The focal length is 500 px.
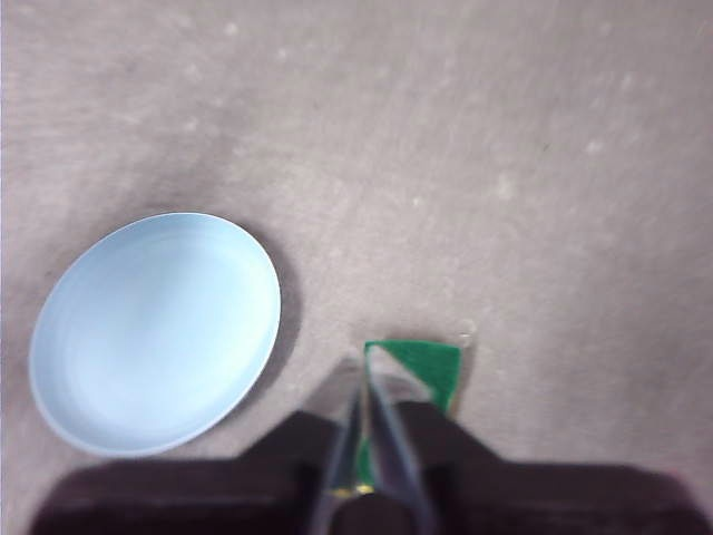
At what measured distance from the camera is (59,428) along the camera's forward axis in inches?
14.53

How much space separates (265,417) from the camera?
37.4 centimetres

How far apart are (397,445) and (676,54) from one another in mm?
543

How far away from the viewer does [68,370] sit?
40.6 cm

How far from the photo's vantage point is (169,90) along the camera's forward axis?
0.551m

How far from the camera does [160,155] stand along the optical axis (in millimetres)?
508

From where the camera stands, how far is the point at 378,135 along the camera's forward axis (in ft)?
1.588

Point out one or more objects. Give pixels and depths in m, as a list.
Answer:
- plate [155, 332]: 0.414 m
- cloth [429, 375]: 0.343 m

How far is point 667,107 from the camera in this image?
45.3 centimetres

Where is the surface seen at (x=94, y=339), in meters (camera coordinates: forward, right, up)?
(0.418, -0.225, -0.061)

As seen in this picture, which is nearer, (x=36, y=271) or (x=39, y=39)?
(x=36, y=271)

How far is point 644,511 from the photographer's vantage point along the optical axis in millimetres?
53

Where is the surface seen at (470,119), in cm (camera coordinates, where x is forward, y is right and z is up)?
(47.8, 10.0, 13.9)

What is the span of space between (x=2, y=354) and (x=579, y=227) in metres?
0.494

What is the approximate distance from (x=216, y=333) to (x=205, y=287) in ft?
0.149

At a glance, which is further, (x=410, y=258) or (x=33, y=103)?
(x=33, y=103)

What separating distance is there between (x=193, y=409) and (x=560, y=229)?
0.322 metres

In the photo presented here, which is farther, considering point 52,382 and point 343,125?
point 343,125
